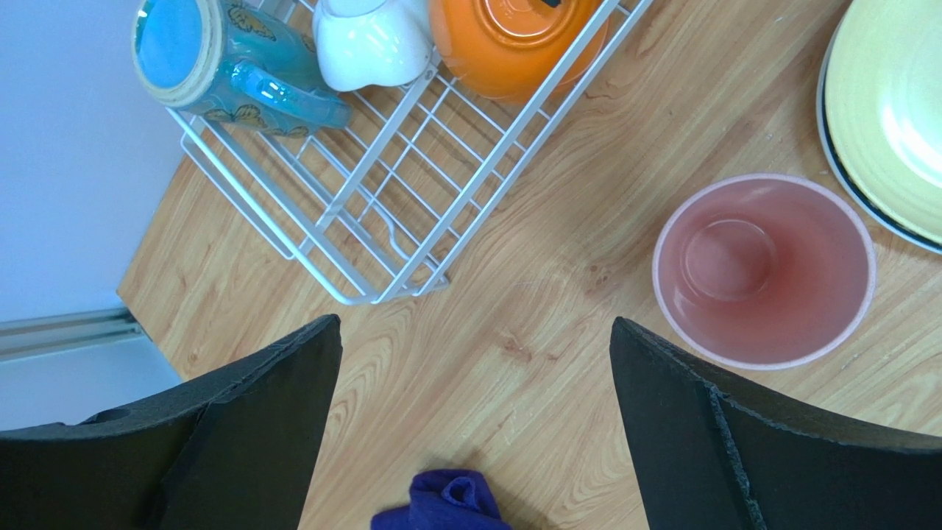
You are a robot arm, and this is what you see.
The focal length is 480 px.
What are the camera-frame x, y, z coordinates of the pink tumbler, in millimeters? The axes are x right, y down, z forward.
(193, -12, 320)
